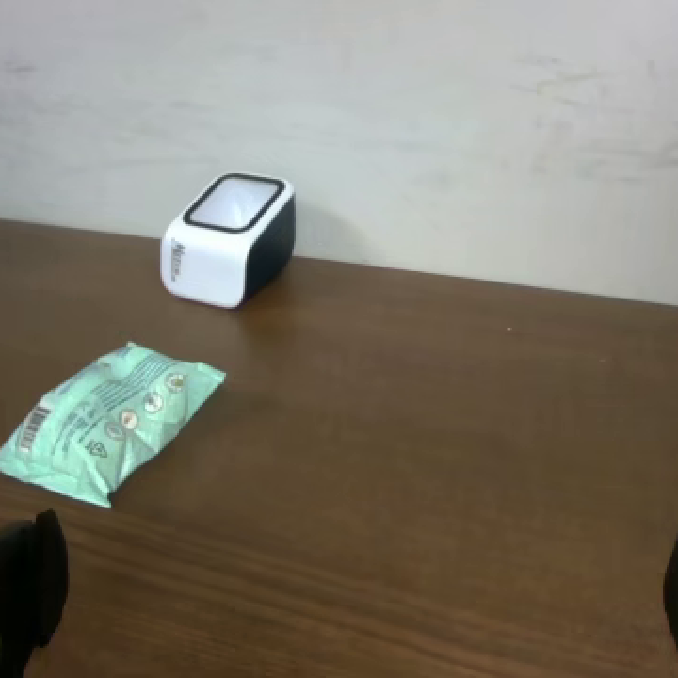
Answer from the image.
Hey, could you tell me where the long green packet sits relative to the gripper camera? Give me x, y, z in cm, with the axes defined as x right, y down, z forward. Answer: (-13.5, 4.7, 33.6)
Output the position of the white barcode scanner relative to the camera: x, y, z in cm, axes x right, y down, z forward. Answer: (-10.5, -8.5, 52.7)
